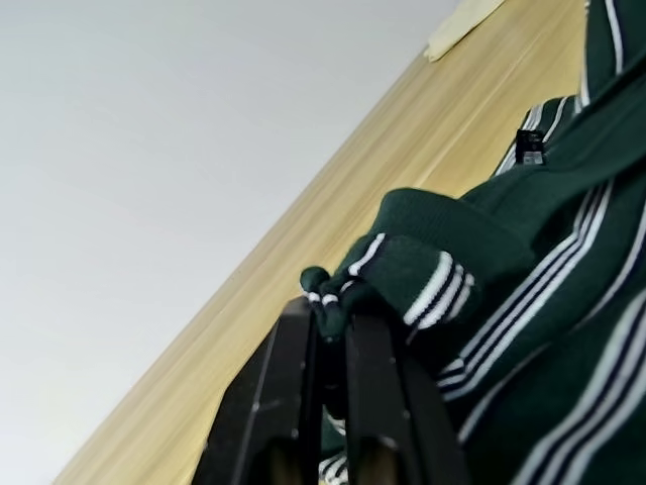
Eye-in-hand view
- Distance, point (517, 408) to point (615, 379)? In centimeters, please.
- The distance is about 3 centimeters.
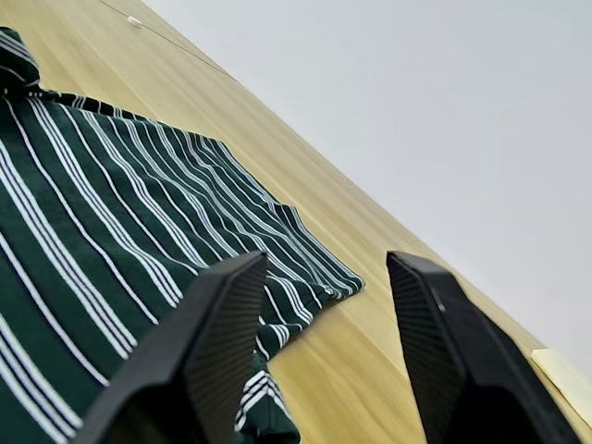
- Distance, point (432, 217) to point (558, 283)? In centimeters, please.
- The distance is about 25 centimeters.
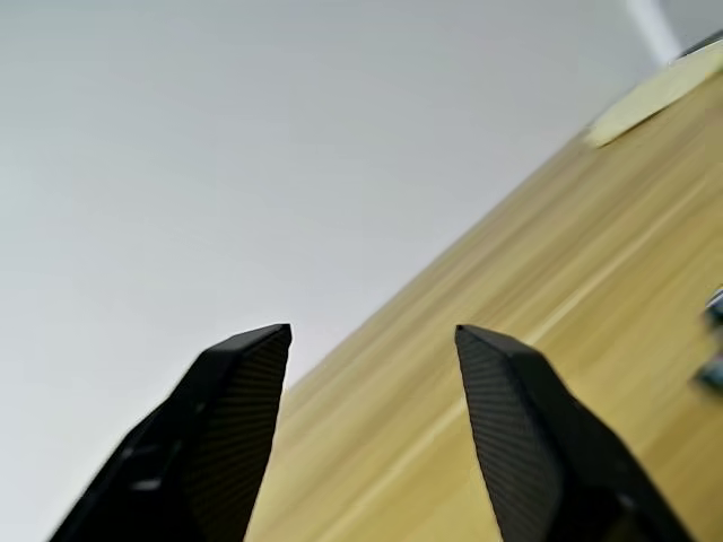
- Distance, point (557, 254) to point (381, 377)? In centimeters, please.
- The distance is about 24 centimeters.
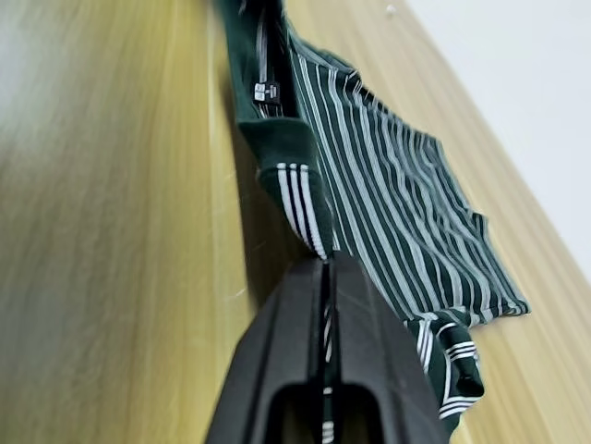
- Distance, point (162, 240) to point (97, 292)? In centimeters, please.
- The distance is about 4 centimeters.
